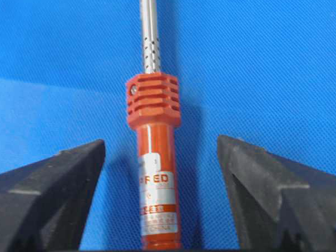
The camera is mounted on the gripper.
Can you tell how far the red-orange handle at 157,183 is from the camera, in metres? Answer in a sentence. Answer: In this image, the depth of the red-orange handle at 157,183 is roughly 0.153 metres.
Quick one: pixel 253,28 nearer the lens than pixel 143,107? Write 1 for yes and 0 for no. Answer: 0
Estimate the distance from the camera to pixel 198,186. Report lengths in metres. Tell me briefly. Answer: The image puts pixel 198,186 at a depth of 0.169 metres.
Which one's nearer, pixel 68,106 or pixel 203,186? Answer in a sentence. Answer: Pixel 68,106 and pixel 203,186 differ in depth, and the closer of them is pixel 203,186.
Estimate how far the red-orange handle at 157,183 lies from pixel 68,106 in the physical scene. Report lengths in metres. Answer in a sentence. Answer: A string stretched from pixel 68,106 to the red-orange handle at 157,183 would measure 0.073 metres.
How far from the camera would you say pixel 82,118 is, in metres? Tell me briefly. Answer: Pixel 82,118 sits 0.191 metres from the camera.
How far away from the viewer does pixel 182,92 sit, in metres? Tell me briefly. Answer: The z-distance from the camera to pixel 182,92 is 0.188 metres.
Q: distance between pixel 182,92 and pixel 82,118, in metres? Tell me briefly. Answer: As the crow flies, pixel 182,92 to pixel 82,118 is 0.055 metres.
